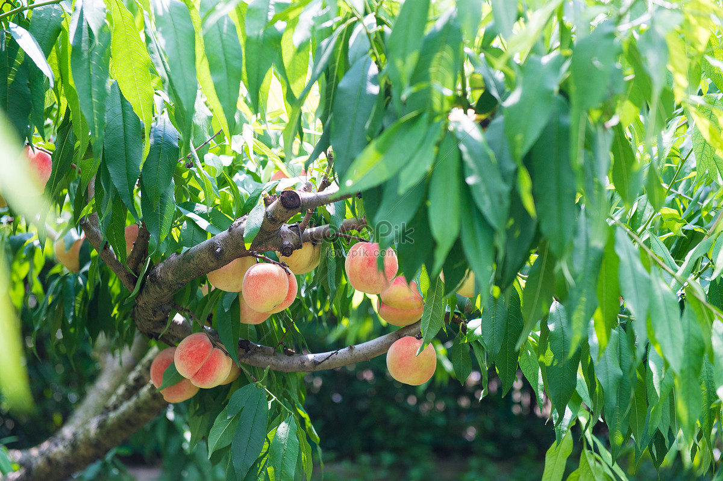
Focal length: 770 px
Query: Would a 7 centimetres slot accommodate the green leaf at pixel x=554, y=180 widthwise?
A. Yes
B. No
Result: A.
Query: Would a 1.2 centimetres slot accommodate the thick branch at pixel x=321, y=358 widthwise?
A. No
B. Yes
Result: A.
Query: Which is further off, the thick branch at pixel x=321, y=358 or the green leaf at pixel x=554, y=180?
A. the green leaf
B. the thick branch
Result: B.
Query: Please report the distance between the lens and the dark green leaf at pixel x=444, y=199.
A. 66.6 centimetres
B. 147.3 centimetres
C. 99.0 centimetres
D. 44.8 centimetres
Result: A.
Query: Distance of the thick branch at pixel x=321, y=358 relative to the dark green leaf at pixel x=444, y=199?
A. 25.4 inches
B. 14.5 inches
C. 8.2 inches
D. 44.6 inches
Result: A.
